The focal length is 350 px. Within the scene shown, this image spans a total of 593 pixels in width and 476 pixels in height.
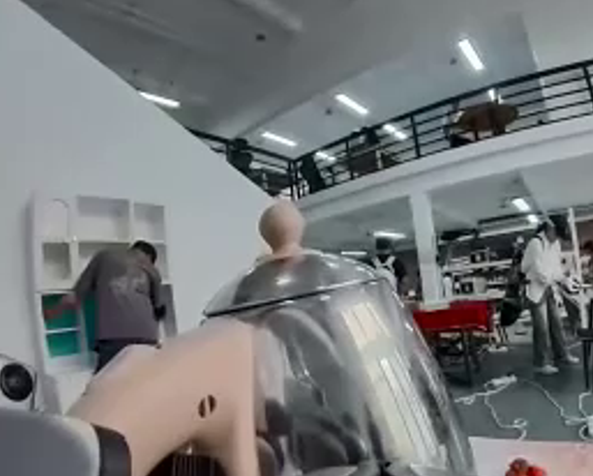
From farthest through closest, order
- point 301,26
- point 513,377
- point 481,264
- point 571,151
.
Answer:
point 301,26
point 481,264
point 571,151
point 513,377

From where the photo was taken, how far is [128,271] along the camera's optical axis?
217.9 cm

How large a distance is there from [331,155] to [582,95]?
4320mm

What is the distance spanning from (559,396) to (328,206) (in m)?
4.533

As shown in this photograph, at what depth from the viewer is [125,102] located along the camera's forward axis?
2.911 m

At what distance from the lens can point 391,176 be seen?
5.055 meters

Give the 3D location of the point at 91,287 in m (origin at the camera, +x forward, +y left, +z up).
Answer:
(2.225, 1.359, -0.288)

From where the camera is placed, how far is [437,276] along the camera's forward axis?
15.639 ft

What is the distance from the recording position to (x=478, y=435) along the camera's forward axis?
1743mm

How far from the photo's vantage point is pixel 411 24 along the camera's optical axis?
546.3cm

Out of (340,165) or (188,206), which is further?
(340,165)

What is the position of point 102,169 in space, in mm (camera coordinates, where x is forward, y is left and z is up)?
(2625, 1474, 533)

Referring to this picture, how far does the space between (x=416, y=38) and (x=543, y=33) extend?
6.990 feet

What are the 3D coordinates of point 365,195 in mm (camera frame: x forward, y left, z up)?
(5443, -1066, 687)

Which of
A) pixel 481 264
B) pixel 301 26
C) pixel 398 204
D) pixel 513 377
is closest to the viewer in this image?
pixel 513 377

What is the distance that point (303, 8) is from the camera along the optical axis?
5884 mm

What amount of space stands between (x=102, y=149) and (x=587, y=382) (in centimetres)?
423.5

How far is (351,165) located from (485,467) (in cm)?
589.0

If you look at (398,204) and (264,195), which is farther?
(398,204)

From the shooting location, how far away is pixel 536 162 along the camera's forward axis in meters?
3.768

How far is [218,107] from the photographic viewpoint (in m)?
7.995

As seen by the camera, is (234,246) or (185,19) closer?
(234,246)

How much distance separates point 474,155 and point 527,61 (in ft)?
11.062
